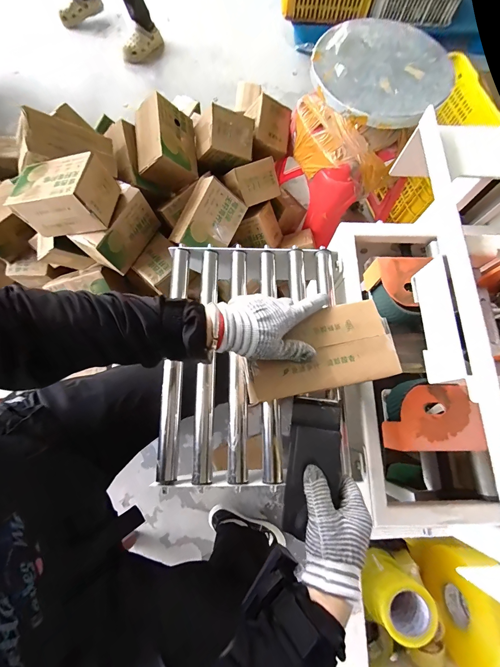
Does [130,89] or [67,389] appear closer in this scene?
[67,389]

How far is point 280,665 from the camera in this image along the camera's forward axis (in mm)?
241

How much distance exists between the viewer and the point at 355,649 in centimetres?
59.2

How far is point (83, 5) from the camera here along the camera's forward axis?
118.5 centimetres

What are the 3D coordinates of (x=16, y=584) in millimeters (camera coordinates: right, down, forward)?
(-166, 178, 206)

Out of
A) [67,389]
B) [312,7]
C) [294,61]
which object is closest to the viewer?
[67,389]

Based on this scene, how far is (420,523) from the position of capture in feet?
1.396

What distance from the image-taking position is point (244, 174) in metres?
0.741

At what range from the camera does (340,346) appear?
363 mm

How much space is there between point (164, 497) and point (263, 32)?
1.865m

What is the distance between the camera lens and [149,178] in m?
0.741

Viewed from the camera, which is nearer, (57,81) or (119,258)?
(119,258)

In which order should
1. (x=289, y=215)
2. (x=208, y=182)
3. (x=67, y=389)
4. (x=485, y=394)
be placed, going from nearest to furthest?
(x=485, y=394)
(x=67, y=389)
(x=208, y=182)
(x=289, y=215)

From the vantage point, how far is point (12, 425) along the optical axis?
40.0cm

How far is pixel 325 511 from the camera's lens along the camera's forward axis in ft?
0.959

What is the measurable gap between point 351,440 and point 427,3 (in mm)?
1802

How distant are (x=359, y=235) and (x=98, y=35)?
1536mm

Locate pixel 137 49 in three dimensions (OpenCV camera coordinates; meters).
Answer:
(-0.478, -1.205, 1.233)

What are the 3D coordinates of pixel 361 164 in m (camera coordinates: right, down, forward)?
(0.271, -0.408, 0.703)

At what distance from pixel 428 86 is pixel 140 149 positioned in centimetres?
66.7

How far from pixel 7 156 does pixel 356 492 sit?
147.5 cm

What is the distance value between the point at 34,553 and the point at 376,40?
100.7cm
